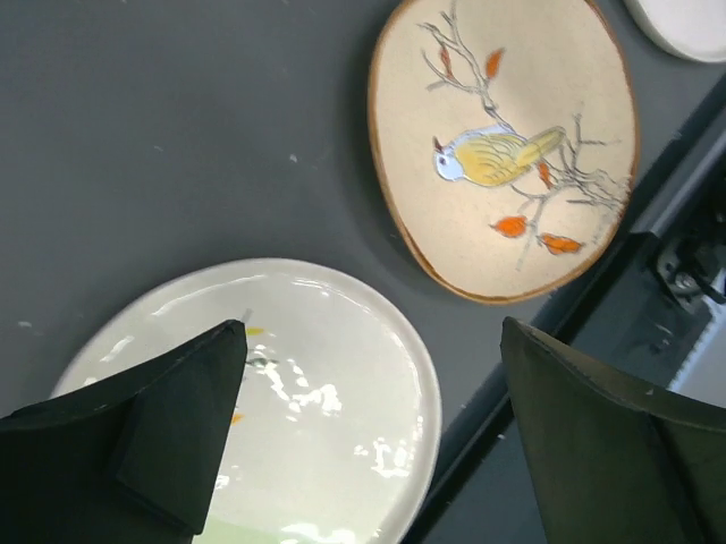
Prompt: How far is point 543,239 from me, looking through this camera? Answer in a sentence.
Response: From the lens, point 543,239 is about 29.5 centimeters away.

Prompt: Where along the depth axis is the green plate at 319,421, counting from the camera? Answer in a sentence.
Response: The distance between the lens and the green plate at 319,421 is 25.7 centimeters.

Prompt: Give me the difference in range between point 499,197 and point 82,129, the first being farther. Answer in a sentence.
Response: The extra depth of point 499,197 over point 82,129 is 8.2 centimeters.

